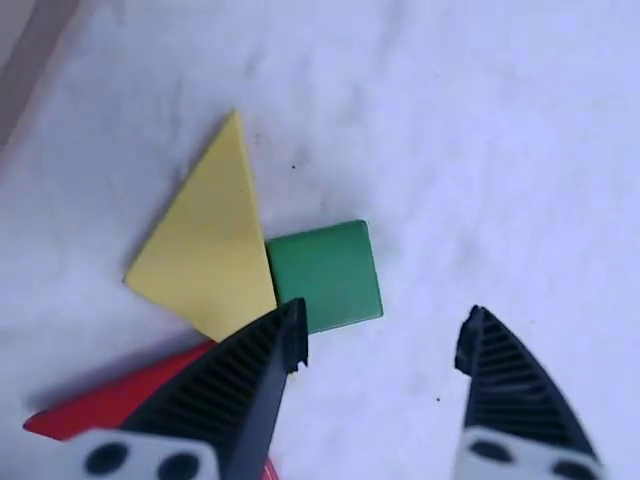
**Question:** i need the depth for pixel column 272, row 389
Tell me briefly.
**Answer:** The range from the camera to pixel column 272, row 389 is 4.0 in.

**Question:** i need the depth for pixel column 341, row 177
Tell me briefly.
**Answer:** The range from the camera to pixel column 341, row 177 is 6.3 in.

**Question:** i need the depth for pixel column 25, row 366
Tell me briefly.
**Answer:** The range from the camera to pixel column 25, row 366 is 6.1 in.

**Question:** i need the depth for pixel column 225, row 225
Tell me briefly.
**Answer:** The range from the camera to pixel column 225, row 225 is 6.0 in.

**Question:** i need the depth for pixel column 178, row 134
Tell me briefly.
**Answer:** The range from the camera to pixel column 178, row 134 is 6.0 in.

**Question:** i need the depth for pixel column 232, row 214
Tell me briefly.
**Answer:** The range from the camera to pixel column 232, row 214 is 6.0 in.

